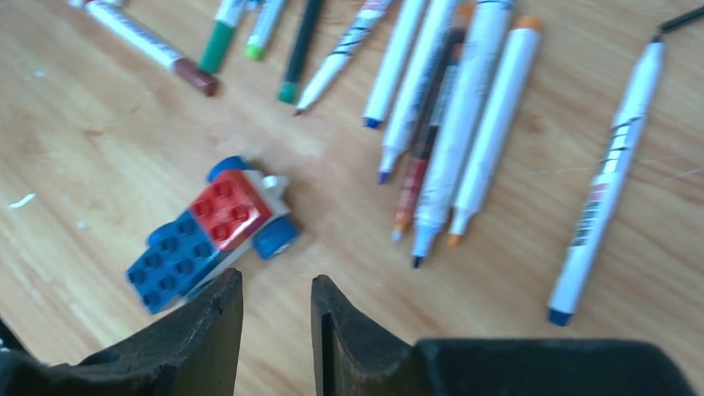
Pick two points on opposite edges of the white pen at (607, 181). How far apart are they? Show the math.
Real span ≈ 13.3 cm
Opposite edges: (557, 325), (659, 37)
Span in the image = sqrt((659 - 557)^2 + (325 - 37)^2) = 306 px
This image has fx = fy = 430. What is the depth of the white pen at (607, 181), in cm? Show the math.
Distance = focal length * real span / span in the image = 430 * 13.3 / 306 = 18.7 cm
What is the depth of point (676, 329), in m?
0.189
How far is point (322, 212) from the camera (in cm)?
25.2
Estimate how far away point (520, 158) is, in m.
0.208
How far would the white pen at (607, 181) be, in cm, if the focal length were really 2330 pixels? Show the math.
Distance = focal length * real span / span in the image = 2330 * 13.3 / 306 = 101.3 cm
